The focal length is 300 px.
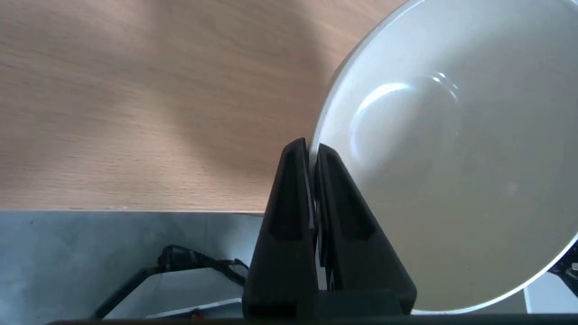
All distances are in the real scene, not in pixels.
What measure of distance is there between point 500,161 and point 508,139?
0.52 inches

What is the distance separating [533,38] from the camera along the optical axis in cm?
14.7

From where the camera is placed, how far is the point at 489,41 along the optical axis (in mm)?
153

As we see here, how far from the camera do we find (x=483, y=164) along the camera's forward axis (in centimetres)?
17.5

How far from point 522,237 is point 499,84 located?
0.086 m

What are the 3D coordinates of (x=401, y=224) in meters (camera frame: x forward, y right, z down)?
(0.170, 0.066, 0.034)

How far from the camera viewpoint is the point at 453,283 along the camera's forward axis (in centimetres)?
15.0

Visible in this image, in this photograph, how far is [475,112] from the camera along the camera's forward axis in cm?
17.6

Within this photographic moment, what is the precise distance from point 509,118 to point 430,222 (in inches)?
2.97

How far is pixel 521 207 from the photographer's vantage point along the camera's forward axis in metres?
0.163

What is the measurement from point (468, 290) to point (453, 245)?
0.081 ft

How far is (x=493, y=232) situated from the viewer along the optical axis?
0.164 m

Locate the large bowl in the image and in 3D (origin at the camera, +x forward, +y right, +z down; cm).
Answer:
(452, 171), at (18.0, 10.1, 0.4)

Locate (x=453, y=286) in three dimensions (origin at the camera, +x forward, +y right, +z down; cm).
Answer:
(14.9, 8.5, 6.2)

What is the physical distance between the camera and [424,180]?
0.181m
